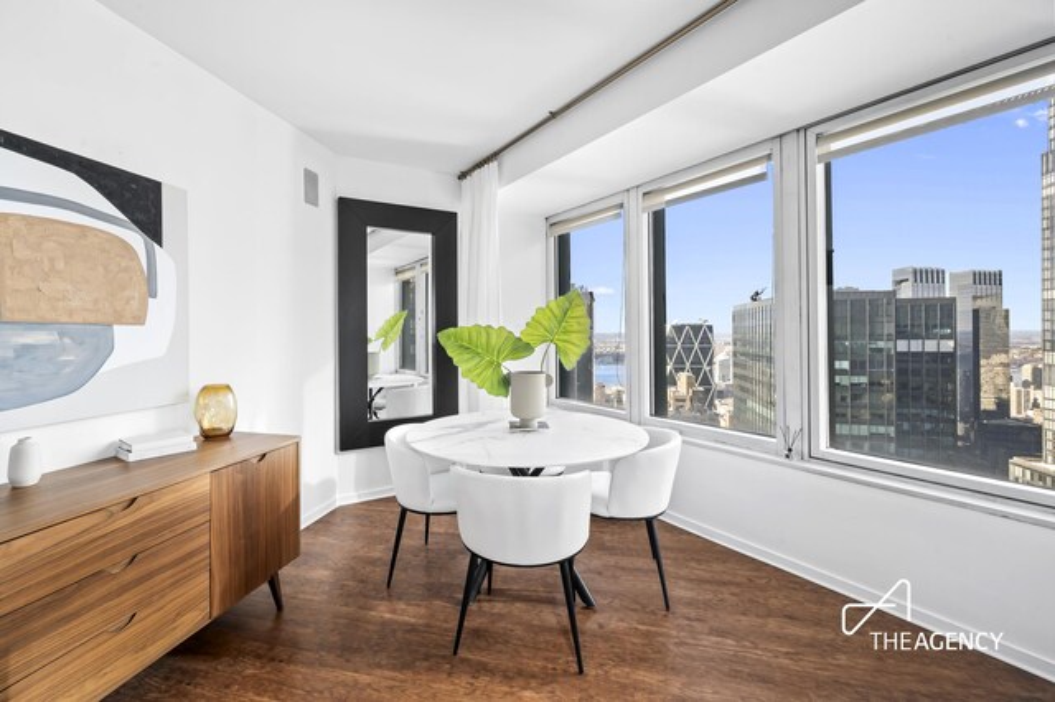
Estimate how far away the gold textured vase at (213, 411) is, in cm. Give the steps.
Edge pixels: (215, 383), (215, 438)
True size ≈ 25.9 cm
Size in the image = 438 − 383 = 55 px
Focal length ≈ 480 px
Distance from the camera = focal length × true size ÷ size in the image = 480 × 25.9 ÷ 55 = 226.0 cm
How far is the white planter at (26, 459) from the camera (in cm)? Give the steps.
Edge pixels: (25, 436), (25, 487)
True size ≈ 16.3 cm
Size in the image = 487 − 436 = 51 px
Distance from the camera = focal length × true size ÷ size in the image = 480 × 16.3 ÷ 51 = 153.4 cm
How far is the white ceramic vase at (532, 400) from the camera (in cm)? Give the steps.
Edge pixels: (530, 370), (530, 430)
True size ≈ 29.9 cm
Size in the image = 430 − 370 = 60 px
Distance from the camera = focal length × true size ÷ size in the image = 480 × 29.9 ÷ 60 = 239.2 cm
